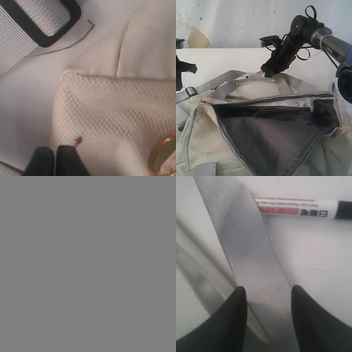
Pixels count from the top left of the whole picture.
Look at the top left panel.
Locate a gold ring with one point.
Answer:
(170,156)

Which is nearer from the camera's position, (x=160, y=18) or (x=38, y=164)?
(x=38, y=164)

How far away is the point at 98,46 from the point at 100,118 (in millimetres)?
37

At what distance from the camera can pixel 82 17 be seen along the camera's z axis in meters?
0.18

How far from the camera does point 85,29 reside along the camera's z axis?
0.18 m

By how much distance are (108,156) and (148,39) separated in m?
0.07

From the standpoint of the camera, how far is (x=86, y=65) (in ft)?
0.55

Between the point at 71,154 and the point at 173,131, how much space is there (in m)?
0.10

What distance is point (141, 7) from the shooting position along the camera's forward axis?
0.568 ft

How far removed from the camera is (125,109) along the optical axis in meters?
0.18

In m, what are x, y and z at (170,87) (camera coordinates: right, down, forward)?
(0.042, 0.000, 0.177)

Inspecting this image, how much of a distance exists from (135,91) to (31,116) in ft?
0.20

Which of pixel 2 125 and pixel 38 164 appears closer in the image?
pixel 38 164

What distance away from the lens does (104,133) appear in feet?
0.58

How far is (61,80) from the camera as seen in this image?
0.17 m

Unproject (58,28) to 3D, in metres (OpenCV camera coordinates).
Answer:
(-0.014, -0.029, 0.159)

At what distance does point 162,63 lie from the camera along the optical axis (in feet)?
0.57
